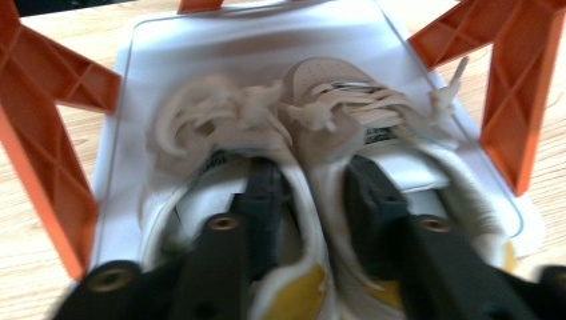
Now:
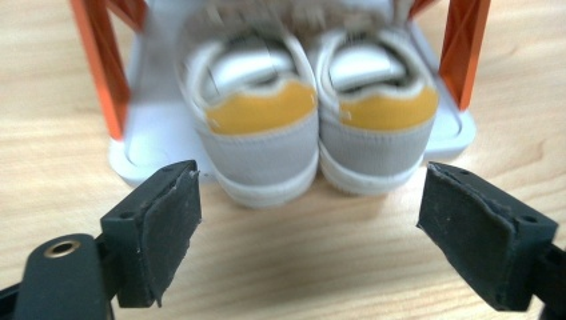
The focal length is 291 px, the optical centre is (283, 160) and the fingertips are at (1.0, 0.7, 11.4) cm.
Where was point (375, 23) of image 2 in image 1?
[408, 121]
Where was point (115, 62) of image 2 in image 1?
[71, 175]
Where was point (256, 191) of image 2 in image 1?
out of view
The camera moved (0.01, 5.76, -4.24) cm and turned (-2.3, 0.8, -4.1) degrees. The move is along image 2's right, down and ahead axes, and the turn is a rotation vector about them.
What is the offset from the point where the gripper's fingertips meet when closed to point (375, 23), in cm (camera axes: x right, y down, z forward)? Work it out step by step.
Same point in image 1: (408, 121)
Lens distortion: small
Without the rotation = (408, 121) rotated by (2.3, -0.8, 4.1) degrees = (407, 118)
Shift in y = 118 - 23 = 95 px
Pixels from centre = 118 - 160 = -42 px
Depth = (focal length * move down - pixels from centre * move ahead) / shift = (291 * 5.76 - (-42) * (-4.24)) / 95 = (1676.16 - 178.08) / 95 = 1498.08 / 95 = 15.8 cm
Right of the camera = (x - centre x) * depth / focal length = (375 - 283) * 15.8 / 291 = 5.0 cm
Down from the camera = (y - centre y) * depth / focal length = (23 - 160) * 15.8 / 291 = -7.4 cm
Offset = (right, down, depth) - fingertips = (5.0, -7.4, 15.8) - (1.0, 0.7, 11.4) = (4.0, -8.1, 4.4) cm
Between the fingers? no
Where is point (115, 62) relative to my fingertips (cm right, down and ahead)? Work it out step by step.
Same point in image 1: (71, 175)
Lens distortion: small
Without the rotation = (71, 175) rotated by (2.3, -0.8, 4.1) degrees = (65, 148)
Shift in y = 148 - 62 = 86 px
Pixels from centre = 148 - 160 = -12 px
Depth = (focal length * move down - pixels from centre * move ahead) / shift = (291 * 5.76 - (-12) * (-4.24)) / 86 = (1676.16 - 50.88) / 86 = 1625.28 / 86 = 18.9 cm
Right of the camera: about -11.0 cm
Down from the camera: about -6.5 cm
Offset = (right, down, depth) - fingertips = (-11.0, -6.5, 18.9) - (1.0, 0.7, 11.4) = (-12.0, -7.2, 7.5) cm
Between the fingers? no
